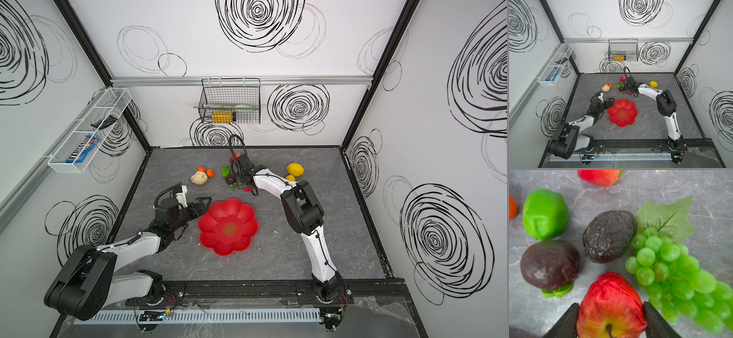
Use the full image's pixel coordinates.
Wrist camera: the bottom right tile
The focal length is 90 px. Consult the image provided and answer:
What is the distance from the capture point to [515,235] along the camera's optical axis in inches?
5.28

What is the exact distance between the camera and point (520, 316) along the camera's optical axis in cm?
12.3

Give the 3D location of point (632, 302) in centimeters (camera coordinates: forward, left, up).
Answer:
(8.2, -0.9, -3.9)

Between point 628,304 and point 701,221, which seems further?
point 701,221

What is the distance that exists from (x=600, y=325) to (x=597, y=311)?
0.038 ft

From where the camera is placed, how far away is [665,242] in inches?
4.52

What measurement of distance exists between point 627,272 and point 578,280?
7.7 centimetres

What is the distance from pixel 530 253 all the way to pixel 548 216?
0.047 metres

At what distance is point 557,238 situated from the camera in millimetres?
142

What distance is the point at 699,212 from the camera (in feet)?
0.579

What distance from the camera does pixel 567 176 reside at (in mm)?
156

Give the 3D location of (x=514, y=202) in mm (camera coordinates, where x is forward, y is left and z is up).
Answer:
(129, 167, 76)

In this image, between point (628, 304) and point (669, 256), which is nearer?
point (628, 304)

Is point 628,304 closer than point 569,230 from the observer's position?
Yes

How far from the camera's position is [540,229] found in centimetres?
10.4

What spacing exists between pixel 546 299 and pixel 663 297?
164 millimetres

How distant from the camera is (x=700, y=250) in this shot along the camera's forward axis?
168mm
